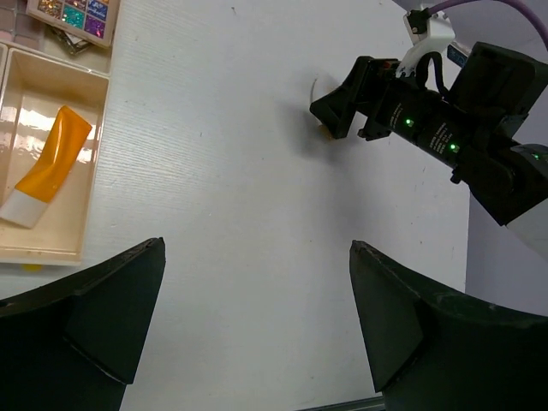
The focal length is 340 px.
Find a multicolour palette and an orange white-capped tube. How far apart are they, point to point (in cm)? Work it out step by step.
Multicolour palette: at (73, 15), depth ≈ 32.0 cm
Orange white-capped tube: at (50, 163), depth ≈ 30.7 cm
Offset across the image ≈ 14.4 cm
Depth offset = 32.0 - 30.7 = 1.3 cm
Total distance = √(offset across the image² + depth offset²) = √(14.4² + 1.3²) = 14.5 cm
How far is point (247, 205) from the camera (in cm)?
44.4
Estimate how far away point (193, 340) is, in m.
0.402
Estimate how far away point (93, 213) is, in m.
0.351
